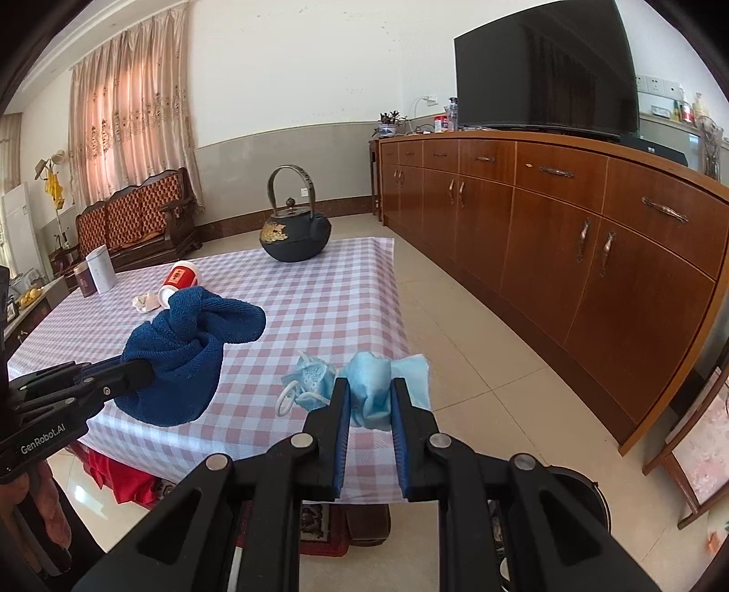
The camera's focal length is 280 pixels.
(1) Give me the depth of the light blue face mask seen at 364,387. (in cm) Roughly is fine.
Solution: 12 centimetres
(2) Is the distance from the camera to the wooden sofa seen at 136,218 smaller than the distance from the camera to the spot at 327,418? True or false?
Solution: false
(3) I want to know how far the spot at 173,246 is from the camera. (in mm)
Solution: 1761 millimetres
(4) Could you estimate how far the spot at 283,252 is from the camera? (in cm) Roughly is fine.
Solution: 51 centimetres
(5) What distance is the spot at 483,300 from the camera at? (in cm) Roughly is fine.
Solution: 120 centimetres
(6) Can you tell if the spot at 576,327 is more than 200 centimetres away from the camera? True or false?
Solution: false
